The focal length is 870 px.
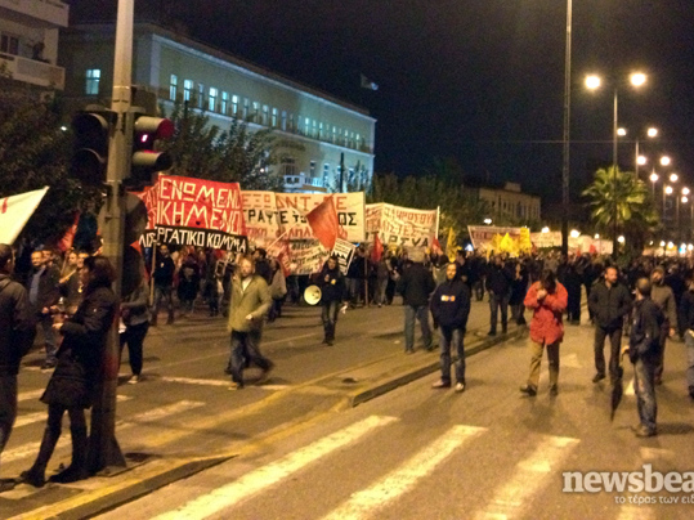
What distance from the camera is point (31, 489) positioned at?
6760 mm

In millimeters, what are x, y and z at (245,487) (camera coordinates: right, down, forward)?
(-848, 1896, 7309)

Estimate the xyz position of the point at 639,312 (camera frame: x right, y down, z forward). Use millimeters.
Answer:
(3347, 597, 9938)

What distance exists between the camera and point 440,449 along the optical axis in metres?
8.76

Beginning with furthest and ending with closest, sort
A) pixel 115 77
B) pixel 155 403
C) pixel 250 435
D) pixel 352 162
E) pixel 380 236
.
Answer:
1. pixel 352 162
2. pixel 380 236
3. pixel 155 403
4. pixel 250 435
5. pixel 115 77

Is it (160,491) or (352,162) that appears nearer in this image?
(160,491)

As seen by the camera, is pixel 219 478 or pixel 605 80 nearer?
pixel 219 478

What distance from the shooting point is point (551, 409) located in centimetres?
1106

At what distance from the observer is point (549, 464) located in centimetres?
825

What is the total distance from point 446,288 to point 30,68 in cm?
2626

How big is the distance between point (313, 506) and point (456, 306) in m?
5.91

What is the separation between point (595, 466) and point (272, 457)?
121 inches

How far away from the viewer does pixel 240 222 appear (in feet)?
64.5

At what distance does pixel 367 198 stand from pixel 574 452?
37348mm

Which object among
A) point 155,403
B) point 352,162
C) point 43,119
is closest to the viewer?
point 155,403

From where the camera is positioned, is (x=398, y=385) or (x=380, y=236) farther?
(x=380, y=236)

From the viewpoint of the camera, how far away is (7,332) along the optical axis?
22.0 feet

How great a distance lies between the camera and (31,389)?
11.7 meters

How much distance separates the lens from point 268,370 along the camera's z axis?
40.5ft

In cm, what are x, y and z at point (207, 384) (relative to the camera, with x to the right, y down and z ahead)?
(-197, 176, 1243)

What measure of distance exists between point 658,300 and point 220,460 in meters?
8.90

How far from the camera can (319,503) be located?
22.4ft

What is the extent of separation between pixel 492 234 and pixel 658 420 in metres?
26.6
